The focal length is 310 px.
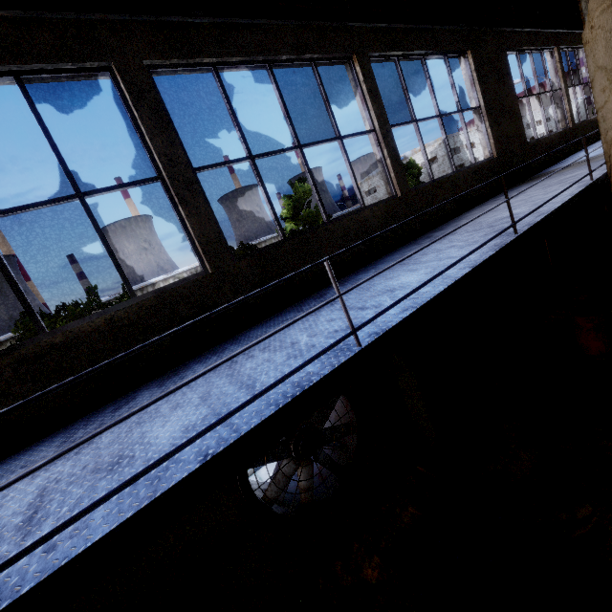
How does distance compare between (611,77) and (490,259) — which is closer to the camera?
(490,259)

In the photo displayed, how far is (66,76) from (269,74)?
2.69 m

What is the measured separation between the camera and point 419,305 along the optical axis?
2480 mm

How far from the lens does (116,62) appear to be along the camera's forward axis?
3.59m

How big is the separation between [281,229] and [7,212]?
3120 millimetres

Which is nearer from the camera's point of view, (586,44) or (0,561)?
(0,561)

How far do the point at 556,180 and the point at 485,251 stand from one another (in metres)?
4.92

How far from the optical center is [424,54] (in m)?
6.70

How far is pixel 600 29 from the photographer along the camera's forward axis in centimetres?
412

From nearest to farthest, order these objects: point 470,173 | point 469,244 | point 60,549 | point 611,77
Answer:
1. point 60,549
2. point 469,244
3. point 611,77
4. point 470,173

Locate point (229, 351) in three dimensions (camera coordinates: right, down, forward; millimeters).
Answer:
(-887, 524, 3527)

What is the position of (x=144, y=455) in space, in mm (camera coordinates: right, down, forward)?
(-991, 921, 1883)

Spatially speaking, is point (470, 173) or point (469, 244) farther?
point (470, 173)

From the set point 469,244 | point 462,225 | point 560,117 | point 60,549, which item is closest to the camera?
point 60,549

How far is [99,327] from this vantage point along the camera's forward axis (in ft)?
11.2

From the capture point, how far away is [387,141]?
5.91 m

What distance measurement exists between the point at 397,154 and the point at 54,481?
22.1 ft

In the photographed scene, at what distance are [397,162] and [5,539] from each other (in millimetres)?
6896

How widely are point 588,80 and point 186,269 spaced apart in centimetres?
4397

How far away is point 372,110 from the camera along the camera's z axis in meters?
5.75

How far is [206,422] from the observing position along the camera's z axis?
1.99 metres

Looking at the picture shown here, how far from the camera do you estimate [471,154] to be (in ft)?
24.9

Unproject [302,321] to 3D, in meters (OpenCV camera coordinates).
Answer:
(-0.04, 0.18, 3.48)
